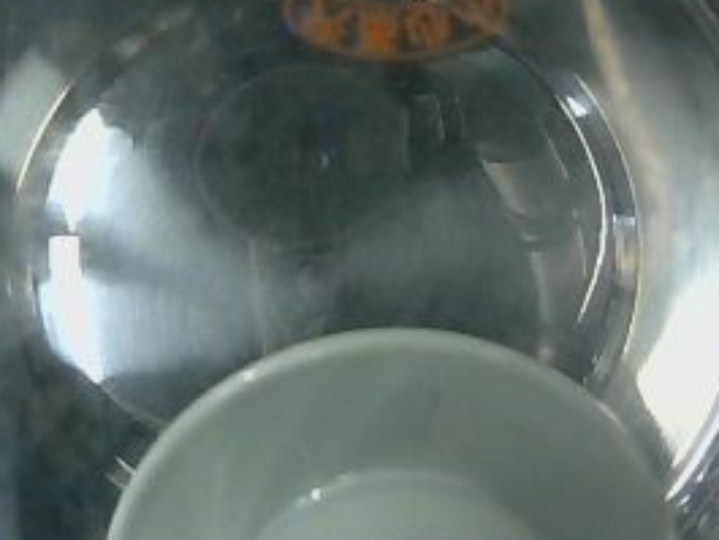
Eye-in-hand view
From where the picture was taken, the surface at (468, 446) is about 15cm away.
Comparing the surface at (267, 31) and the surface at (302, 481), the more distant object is the surface at (267, 31).
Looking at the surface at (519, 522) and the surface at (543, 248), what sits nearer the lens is the surface at (519, 522).
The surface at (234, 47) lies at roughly 24cm from the camera.
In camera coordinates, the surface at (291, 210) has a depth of 26cm.
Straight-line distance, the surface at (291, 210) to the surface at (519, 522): 13cm.
